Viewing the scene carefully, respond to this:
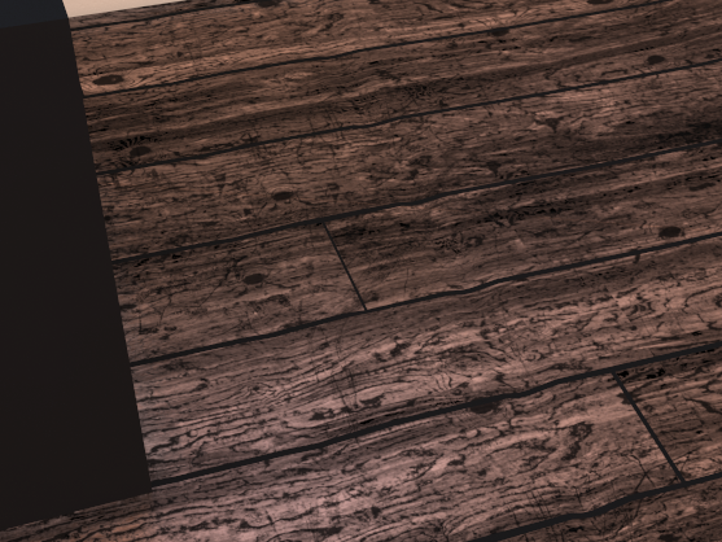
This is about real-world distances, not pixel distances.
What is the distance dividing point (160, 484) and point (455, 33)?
1.11 m

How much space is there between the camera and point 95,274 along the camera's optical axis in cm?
110

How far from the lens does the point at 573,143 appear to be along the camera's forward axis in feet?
6.61

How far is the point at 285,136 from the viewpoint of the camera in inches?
78.0

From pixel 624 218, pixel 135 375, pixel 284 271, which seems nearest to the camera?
pixel 135 375

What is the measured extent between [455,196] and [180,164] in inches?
18.2

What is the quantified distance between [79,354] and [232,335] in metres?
0.50

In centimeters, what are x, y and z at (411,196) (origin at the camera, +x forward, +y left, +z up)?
(190, -8, 12)

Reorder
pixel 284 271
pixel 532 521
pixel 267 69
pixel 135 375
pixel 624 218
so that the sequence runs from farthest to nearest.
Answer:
pixel 267 69 > pixel 624 218 > pixel 284 271 > pixel 135 375 > pixel 532 521

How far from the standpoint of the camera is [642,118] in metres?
2.07

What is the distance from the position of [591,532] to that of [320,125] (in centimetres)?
86

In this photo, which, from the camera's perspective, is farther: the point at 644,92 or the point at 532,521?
the point at 644,92

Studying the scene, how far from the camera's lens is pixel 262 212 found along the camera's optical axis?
185 centimetres

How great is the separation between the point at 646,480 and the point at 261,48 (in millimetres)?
1072

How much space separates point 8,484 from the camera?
1.37m

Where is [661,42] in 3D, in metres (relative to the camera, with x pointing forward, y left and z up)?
(2.23, -0.58, 0.44)

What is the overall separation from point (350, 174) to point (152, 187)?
330mm

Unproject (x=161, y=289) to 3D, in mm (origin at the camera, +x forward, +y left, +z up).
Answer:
(1732, 302, -28)

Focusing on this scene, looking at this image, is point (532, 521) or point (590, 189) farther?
point (590, 189)

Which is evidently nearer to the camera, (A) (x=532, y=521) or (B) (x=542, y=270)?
(A) (x=532, y=521)

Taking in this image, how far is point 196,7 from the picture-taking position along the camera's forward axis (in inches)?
87.6

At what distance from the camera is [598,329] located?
5.69ft

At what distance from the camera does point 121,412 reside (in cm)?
132
